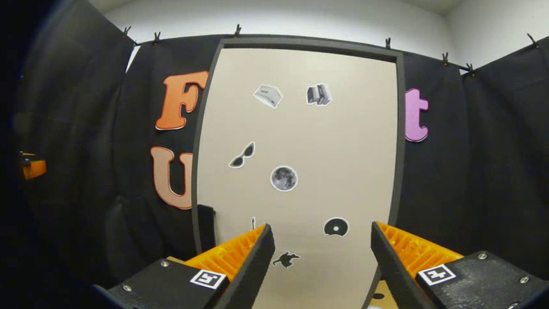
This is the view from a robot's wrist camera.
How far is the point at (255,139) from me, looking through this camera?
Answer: Looks like 32.6 centimeters.
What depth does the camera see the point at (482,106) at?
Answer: 67.4 centimeters from the camera.
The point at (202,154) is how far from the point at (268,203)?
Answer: Close to 14.2 centimeters.
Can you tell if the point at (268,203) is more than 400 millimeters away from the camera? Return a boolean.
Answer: False
